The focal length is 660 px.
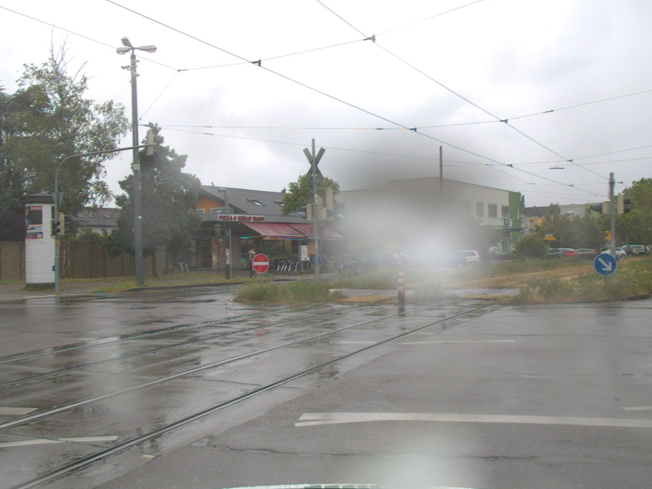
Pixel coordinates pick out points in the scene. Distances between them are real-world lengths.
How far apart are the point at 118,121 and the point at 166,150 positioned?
321cm

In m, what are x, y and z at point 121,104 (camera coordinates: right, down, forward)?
(-12.48, -8.16, 40.01)

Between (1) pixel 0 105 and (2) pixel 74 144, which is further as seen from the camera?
(1) pixel 0 105

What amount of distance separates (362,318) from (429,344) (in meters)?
4.38

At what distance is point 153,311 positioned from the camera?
16519 millimetres

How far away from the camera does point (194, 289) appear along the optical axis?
32.1 meters

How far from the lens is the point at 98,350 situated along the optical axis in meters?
10.3

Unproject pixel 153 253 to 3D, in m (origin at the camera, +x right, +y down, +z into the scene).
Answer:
(-10.42, 0.53, 39.58)

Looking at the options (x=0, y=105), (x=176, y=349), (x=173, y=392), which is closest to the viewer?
(x=173, y=392)

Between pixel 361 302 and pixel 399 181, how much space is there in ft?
197

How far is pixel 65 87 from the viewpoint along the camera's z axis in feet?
120

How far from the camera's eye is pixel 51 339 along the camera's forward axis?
1178 cm

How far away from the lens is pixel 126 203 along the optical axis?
3956 cm

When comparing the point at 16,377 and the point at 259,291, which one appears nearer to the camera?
the point at 16,377

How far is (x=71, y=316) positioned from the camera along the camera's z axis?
1546 cm

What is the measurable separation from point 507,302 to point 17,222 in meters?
49.6

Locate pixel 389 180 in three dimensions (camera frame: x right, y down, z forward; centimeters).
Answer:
(759, -723, 7850)

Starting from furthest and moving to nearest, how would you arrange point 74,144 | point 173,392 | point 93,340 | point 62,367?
point 74,144 → point 93,340 → point 62,367 → point 173,392

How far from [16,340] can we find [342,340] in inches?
232

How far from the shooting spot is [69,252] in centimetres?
3871

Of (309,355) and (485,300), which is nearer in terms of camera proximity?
(309,355)

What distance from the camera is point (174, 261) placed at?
41.8m

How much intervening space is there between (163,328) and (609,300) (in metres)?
11.0
